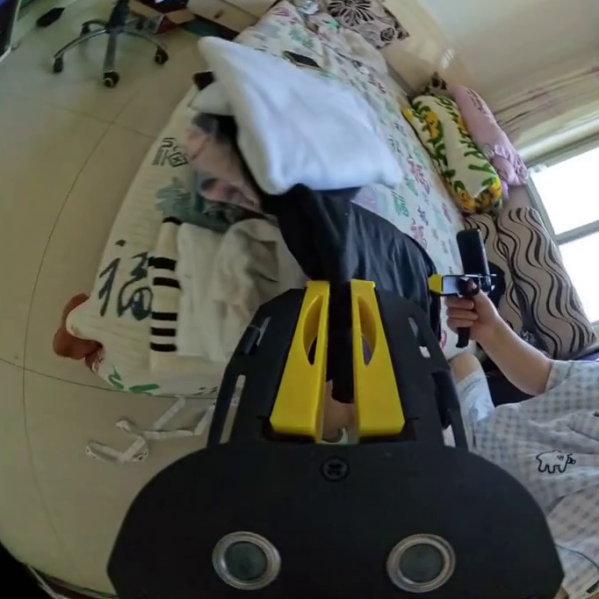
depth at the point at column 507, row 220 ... 1.4 m.
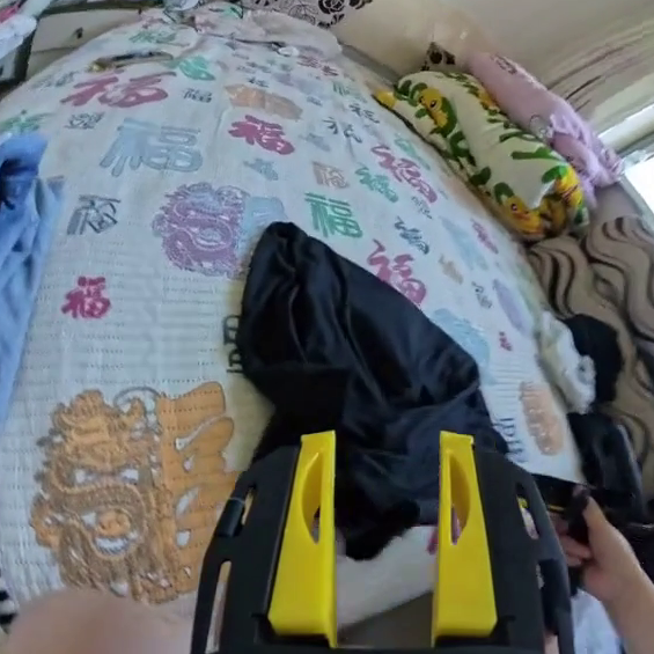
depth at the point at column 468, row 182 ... 1.3 m.
